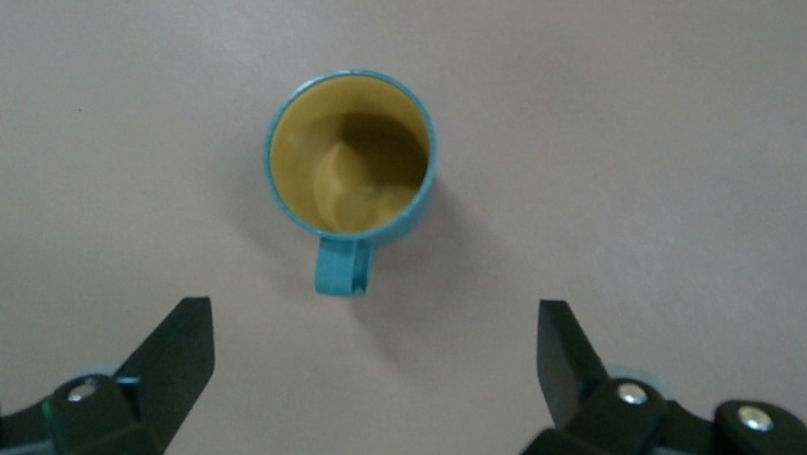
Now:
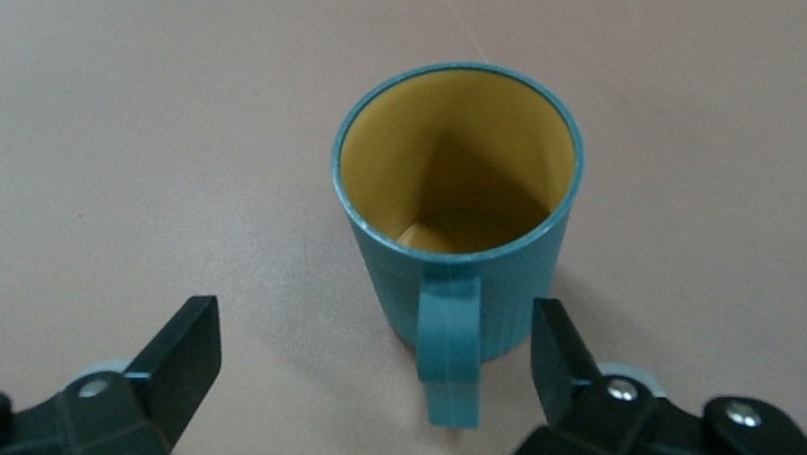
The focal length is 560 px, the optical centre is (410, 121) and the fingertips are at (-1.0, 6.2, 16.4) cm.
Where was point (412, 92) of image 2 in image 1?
[324, 86]
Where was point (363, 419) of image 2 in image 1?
[296, 279]
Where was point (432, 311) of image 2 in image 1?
[325, 262]
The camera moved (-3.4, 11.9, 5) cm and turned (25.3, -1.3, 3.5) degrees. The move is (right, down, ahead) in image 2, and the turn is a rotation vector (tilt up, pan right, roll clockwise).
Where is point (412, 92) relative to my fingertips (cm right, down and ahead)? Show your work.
Match in image 1: (324, 86)
Lens distortion: small
With the camera's turn undone = (324, 86) rotated by (-25.3, 1.3, -3.5) degrees = (337, 349)
Parallax in y = 349 - 92 = 257 px
Pixels from centre = 349 - 121 = 228 px
Depth = (focal length * move down - pixels from centre * move ahead) / parallax = (560 * 11.9 - 228 * 5) / 257 = (6664 - 1140) / 257 = 5524 / 257 = 21.5 cm
Right of the camera = (x - centre x) * depth / focal length = (412 - 410) * 21.5 / 560 = 0.1 cm
Down from the camera = (y - centre y) * depth / focal length = (92 - 121) * 21.5 / 560 = -1.1 cm
From the fingertips = (right, down, depth) - fingertips = (0.1, -1.1, 21.5) - (-1.0, 6.2, 16.4) = (1.1, -7.3, 5.1) cm
Would the fingertips close on that exact spot? no
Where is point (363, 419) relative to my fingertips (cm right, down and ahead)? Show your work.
Match in image 1: (296, 279)
Lens distortion: small
With the camera's turn undone = (296, 279) rotated by (-25.3, 1.3, -3.5) degrees = (301, 616)
Parallax in y = 616 - 419 = 197 px
Pixels from centre = 616 - 121 = 495 px
Depth = (focal length * move down - pixels from centre * move ahead) / parallax = (560 * 11.9 - 495 * 5) / 197 = (6664 - 2475) / 197 = 4189 / 197 = 21.3 cm
Right of the camera = (x - centre x) * depth / focal length = (363 - 410) * 21.3 / 560 = -1.8 cm
Down from the camera = (y - centre y) * depth / focal length = (419 - 121) * 21.3 / 560 = 11.3 cm
From the fingertips = (right, down, depth) - fingertips = (-1.8, 11.3, 21.3) - (-1.0, 6.2, 16.4) = (-0.8, 5.1, 4.9) cm
Would the fingertips close on that exact spot? no
